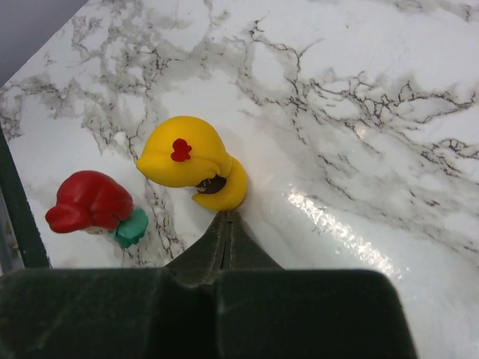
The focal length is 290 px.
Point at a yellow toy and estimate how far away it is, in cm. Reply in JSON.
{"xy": [185, 155], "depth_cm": 11.6}
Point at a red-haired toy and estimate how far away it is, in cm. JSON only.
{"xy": [93, 205], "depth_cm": 13.9}
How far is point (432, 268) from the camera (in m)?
0.11
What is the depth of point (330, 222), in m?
0.14
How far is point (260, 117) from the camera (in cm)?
17.6
